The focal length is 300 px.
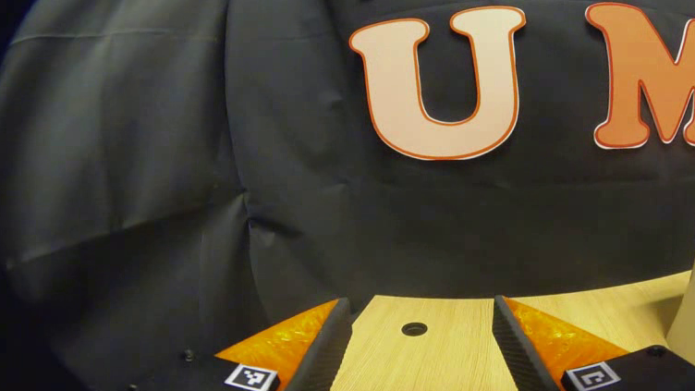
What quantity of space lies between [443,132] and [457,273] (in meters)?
0.324

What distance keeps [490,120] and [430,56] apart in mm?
177

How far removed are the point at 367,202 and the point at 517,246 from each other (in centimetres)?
31.7

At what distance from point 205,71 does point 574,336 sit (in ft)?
2.315

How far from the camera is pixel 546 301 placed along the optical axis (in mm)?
490

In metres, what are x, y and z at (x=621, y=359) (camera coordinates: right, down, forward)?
(0.080, 0.065, 0.049)

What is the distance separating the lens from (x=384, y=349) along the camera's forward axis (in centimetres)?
53.2

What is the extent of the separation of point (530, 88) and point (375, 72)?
29.1 centimetres

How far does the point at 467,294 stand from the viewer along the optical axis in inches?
22.49

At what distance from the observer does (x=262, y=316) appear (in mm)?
582

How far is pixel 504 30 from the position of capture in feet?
1.268

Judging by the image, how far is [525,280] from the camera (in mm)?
511

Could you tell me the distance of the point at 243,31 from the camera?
0.576m

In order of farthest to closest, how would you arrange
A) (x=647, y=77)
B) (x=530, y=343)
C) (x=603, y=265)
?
(x=603, y=265), (x=647, y=77), (x=530, y=343)

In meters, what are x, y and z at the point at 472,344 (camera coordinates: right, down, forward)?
(0.227, 0.349, 0.488)

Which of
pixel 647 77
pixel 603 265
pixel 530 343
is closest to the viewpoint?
pixel 530 343

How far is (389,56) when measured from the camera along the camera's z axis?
0.502 meters

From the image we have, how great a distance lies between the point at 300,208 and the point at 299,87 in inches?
11.28

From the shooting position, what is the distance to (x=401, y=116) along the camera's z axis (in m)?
0.520

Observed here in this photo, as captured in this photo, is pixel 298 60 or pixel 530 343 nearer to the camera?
pixel 530 343

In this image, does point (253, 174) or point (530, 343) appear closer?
point (530, 343)

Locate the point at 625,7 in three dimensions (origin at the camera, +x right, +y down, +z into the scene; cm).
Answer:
(47.4, -38.9, 24.1)

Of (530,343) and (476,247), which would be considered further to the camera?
(476,247)
